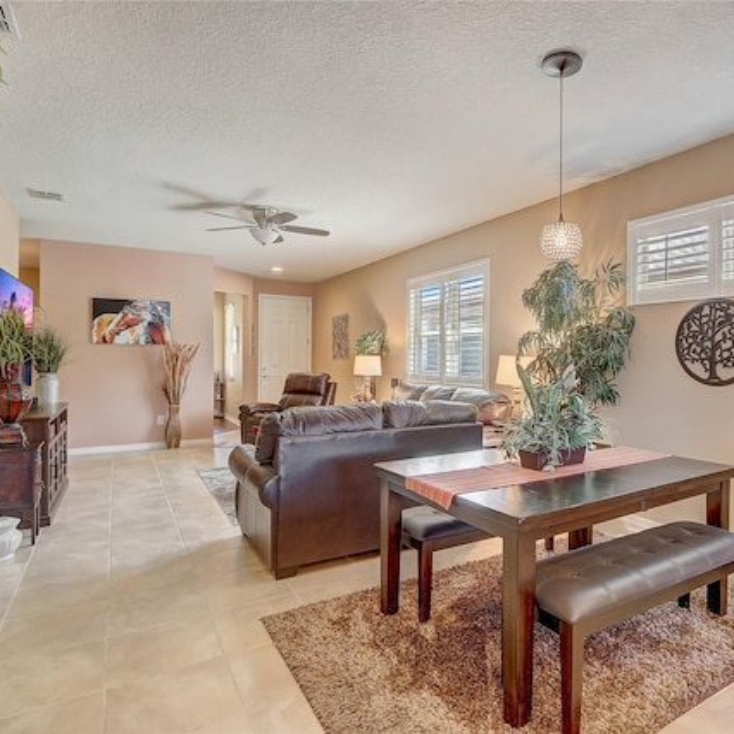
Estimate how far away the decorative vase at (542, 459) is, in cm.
238.9
